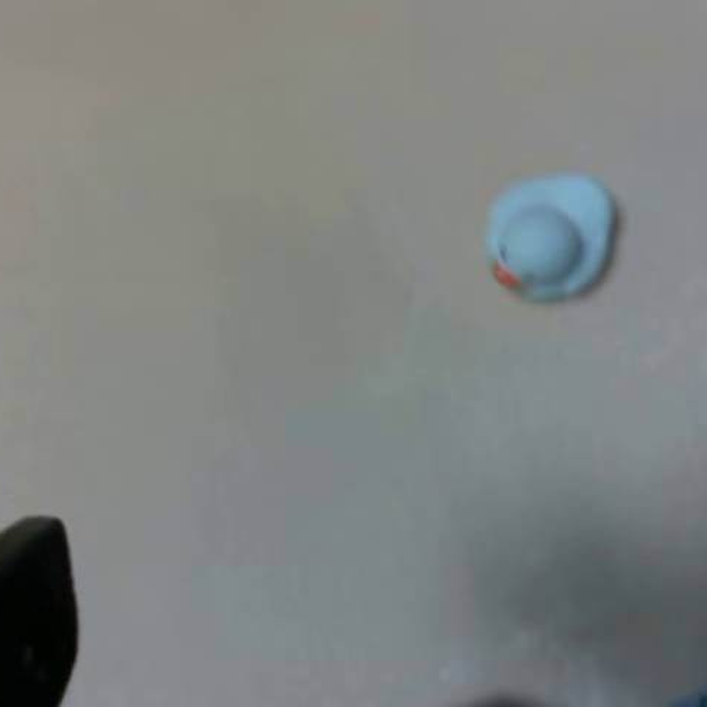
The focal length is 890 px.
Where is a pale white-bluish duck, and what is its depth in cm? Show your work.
Position in the image: (548, 239)
Edges: (486, 237), (611, 237)
Apparent size = 611 - 486 = 125 px
True size ≈ 4.4 cm
Depth = focal length × true size / apparent size = 890 × 4.4 / 125 = 31.3 cm
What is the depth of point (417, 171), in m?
0.336
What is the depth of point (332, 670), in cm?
30.9
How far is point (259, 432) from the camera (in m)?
0.322
